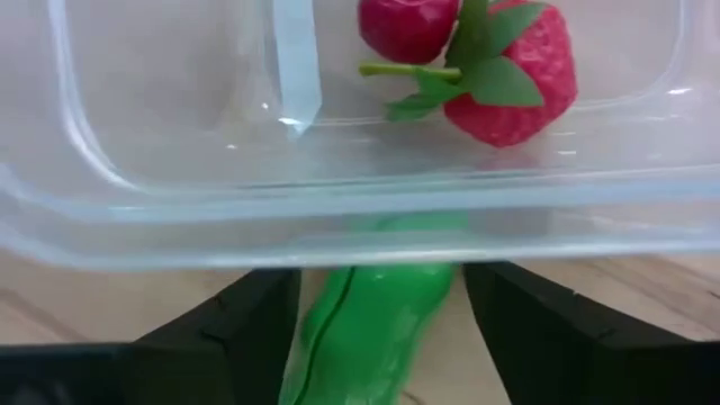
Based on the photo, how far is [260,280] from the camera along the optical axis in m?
0.080

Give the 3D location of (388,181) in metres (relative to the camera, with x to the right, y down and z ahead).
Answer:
(0.009, -0.007, 0.113)

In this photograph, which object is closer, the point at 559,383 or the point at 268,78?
the point at 559,383

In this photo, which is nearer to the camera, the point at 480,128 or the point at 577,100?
the point at 480,128

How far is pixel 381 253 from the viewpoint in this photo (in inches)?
4.04

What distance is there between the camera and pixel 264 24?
0.112m

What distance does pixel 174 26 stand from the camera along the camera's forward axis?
0.116 meters

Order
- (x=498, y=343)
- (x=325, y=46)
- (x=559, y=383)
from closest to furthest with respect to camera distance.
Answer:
(x=559, y=383) → (x=498, y=343) → (x=325, y=46)

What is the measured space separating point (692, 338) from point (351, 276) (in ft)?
0.346

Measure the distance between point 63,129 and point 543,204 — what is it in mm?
153

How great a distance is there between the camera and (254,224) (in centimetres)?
11.5

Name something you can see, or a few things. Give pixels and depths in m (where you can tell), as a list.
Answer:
- small green oblong toy vegetable (366, 326): 0.100 m
- clear square plastic tupperware (339, 214)

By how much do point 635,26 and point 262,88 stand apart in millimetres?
112

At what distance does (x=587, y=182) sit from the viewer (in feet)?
0.353

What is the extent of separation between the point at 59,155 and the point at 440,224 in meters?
0.124

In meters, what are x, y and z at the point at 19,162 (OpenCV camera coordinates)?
(-0.111, -0.013, 0.118)

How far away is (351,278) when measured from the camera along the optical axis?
101 mm

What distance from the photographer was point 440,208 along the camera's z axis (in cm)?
11.0
